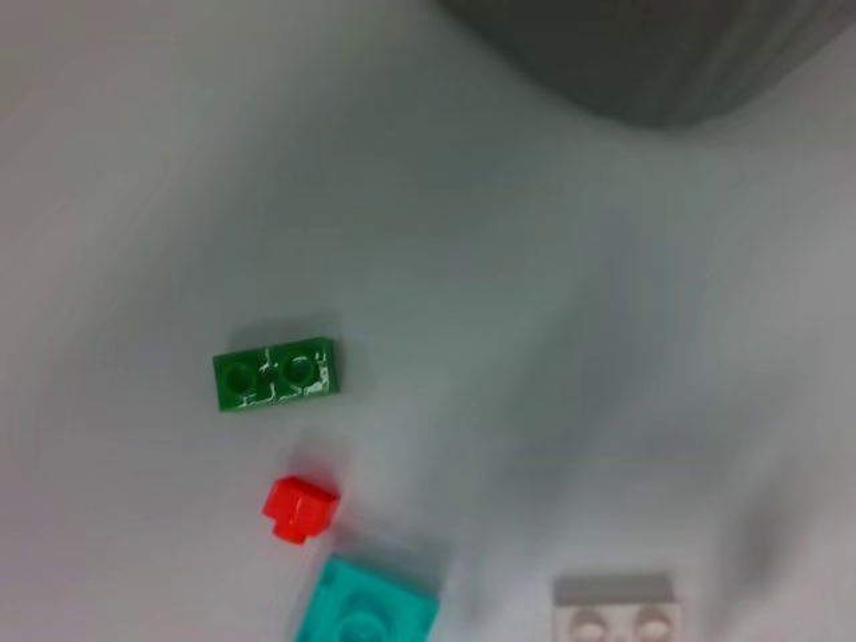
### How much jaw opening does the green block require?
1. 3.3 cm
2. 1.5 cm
2.

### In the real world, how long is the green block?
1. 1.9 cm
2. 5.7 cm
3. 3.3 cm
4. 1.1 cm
3.

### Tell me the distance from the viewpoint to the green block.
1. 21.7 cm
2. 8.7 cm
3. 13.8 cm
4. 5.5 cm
1.

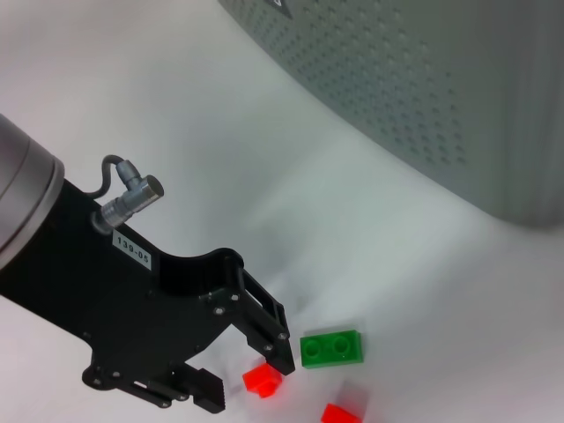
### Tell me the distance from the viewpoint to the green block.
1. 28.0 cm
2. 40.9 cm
1.

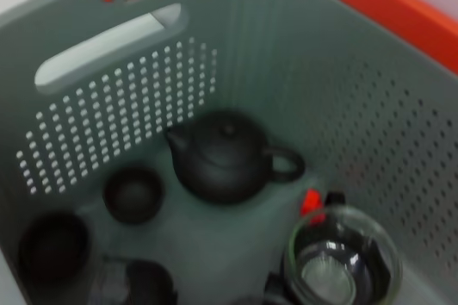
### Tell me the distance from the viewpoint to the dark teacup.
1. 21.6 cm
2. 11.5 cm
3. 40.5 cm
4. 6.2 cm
3.

